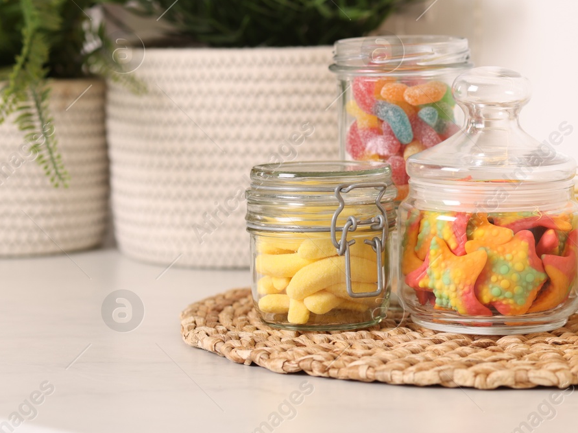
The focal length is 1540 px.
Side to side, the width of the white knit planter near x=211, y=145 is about 6 inches.
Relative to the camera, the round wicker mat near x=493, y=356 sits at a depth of 32 inches.
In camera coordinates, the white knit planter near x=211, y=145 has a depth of 44 inches.
